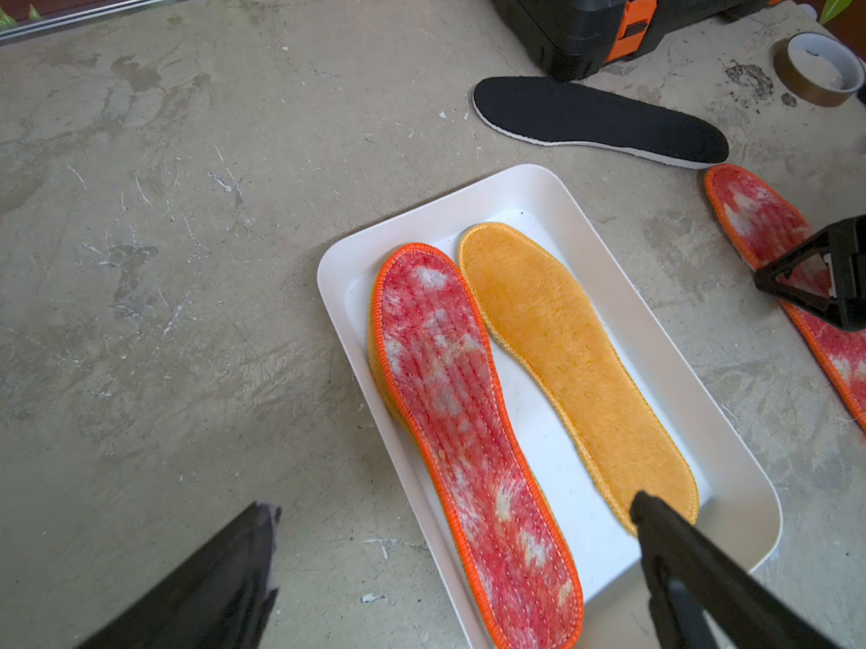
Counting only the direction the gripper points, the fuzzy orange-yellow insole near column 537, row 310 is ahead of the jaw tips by 17.8 centimetres.
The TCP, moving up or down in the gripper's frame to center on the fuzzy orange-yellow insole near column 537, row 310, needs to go 3.2 centimetres down.
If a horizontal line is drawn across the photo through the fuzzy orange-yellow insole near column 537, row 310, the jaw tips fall below it.
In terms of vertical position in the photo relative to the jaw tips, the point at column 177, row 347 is further up.
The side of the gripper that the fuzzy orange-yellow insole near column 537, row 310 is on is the right.
